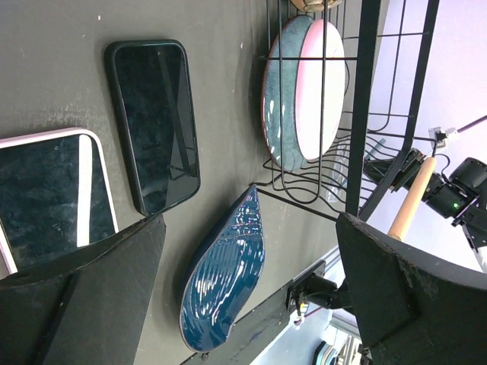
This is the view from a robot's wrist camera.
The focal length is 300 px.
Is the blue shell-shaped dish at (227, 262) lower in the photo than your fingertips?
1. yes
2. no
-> 1. yes
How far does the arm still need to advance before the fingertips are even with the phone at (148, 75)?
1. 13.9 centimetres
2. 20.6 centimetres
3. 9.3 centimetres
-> 1. 13.9 centimetres
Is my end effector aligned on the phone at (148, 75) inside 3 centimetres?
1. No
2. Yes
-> 1. No
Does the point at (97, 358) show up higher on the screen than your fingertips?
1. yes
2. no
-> 2. no
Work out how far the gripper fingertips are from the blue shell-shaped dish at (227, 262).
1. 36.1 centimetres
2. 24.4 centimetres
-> 2. 24.4 centimetres
